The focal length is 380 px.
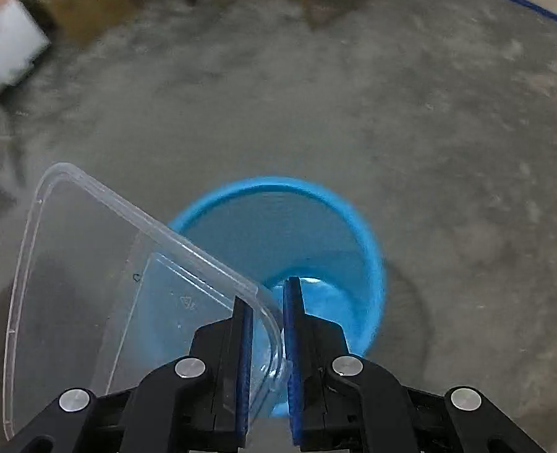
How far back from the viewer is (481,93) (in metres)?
0.668

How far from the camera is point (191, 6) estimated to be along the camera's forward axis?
111.6cm

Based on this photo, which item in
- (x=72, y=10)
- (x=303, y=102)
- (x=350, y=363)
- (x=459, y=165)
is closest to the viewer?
(x=350, y=363)

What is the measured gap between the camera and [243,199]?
1.485 ft

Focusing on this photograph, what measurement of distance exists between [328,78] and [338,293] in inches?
19.06

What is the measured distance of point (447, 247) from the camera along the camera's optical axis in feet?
1.841

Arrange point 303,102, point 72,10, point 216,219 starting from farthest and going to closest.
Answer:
point 72,10, point 303,102, point 216,219

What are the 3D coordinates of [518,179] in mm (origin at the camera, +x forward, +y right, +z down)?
(572, 424, -76)

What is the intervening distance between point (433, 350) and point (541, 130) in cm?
46.8

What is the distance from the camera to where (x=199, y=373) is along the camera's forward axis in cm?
7.5

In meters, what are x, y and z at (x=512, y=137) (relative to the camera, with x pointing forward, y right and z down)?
(0.609, 0.444, -0.161)

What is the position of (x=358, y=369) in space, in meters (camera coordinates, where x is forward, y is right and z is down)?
(0.077, 0.017, 0.031)

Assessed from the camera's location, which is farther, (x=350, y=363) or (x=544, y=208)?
(x=544, y=208)

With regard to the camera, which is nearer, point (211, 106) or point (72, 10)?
point (211, 106)

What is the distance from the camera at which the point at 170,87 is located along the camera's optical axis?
0.921 metres

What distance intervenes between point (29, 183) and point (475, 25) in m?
1.273

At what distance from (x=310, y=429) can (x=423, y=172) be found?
0.630 m

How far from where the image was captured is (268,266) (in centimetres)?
54.3

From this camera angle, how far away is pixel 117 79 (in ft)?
3.358

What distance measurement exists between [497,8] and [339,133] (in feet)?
1.995

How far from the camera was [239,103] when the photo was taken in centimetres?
82.3

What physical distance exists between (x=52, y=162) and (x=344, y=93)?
80.5cm
